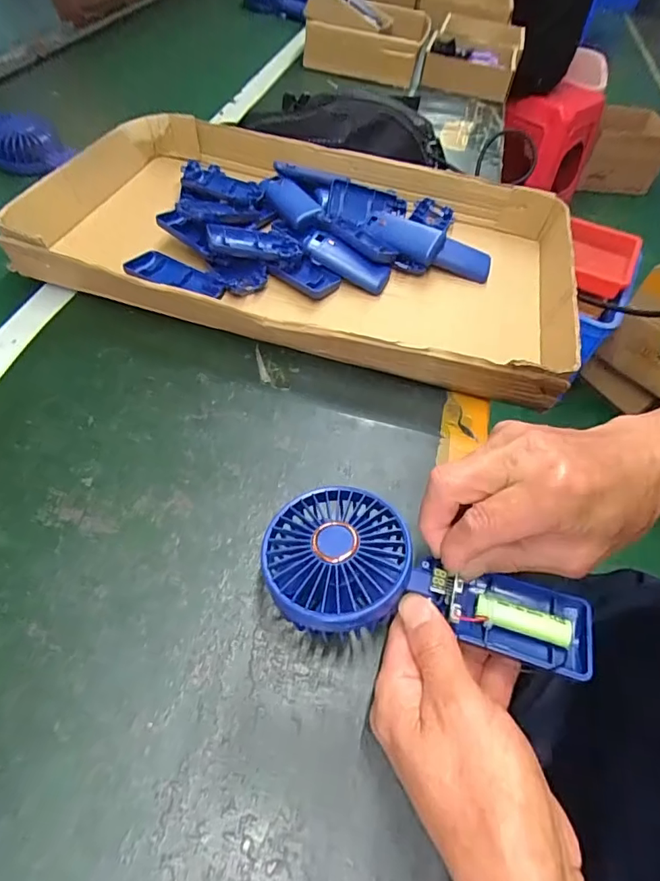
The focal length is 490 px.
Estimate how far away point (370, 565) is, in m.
0.270
